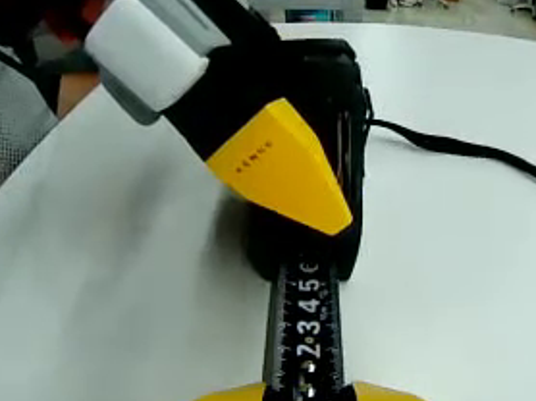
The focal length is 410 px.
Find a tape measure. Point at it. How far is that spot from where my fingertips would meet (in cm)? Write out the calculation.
Where the fingertips would meet: pixel (328, 379), depth ~ 12.5 cm
Tape measure: pixel (305, 380), depth ~ 11.4 cm
Forward = object depth - fingertip depth = 11.4 - 12.5 = -1.1 cm
Right of the fingertips ~ -0.7 cm
Down from the fingertips ~ -0.5 cm
Total distance = sqrt(forward**2 + right**2 + down**2) = sqrt((-1.1)**2 + (-0.7)**2 + (-0.5)**2) = 1.4 cm
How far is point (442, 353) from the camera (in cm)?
13.6
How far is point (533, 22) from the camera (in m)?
3.853
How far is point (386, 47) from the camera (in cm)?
42.1
